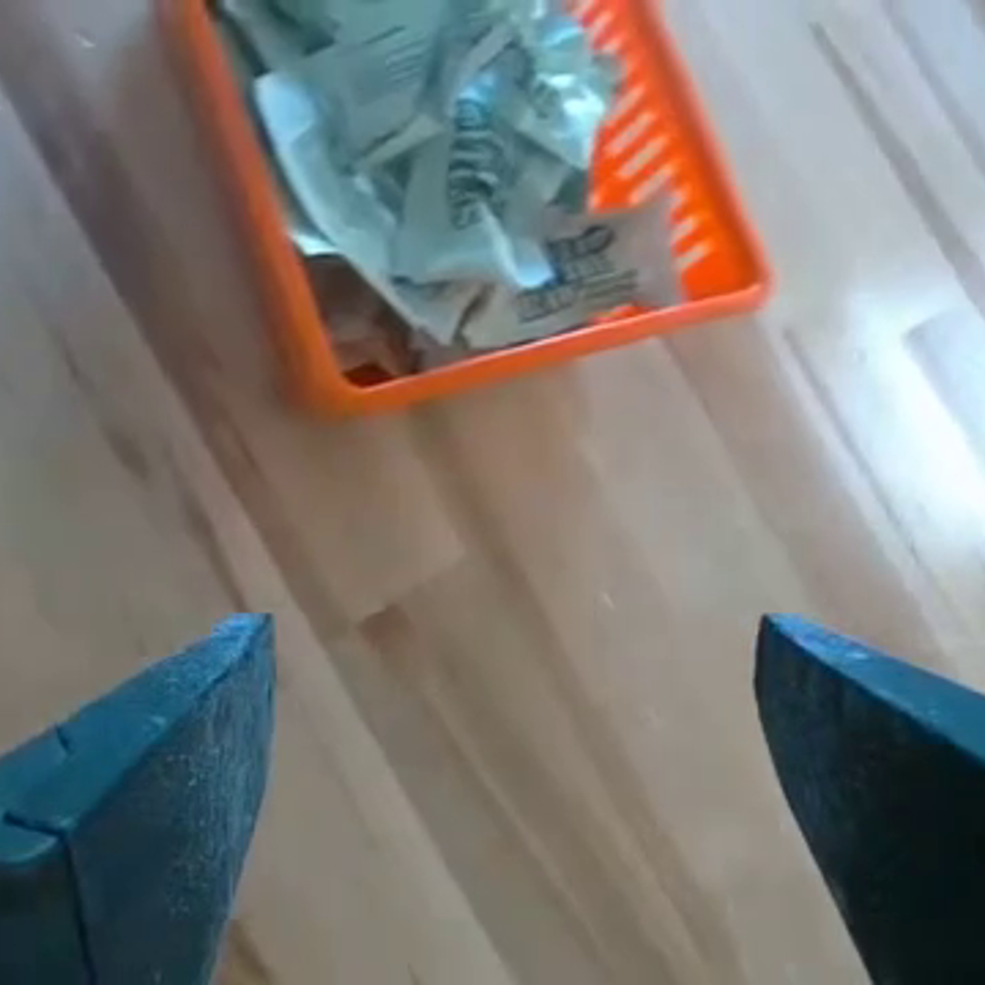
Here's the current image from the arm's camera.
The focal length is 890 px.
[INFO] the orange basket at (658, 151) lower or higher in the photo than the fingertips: Higher
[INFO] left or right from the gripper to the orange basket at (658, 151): Right
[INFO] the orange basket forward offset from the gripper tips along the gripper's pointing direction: 0.132 metres
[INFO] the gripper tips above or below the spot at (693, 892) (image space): Above
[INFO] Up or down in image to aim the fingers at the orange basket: Up
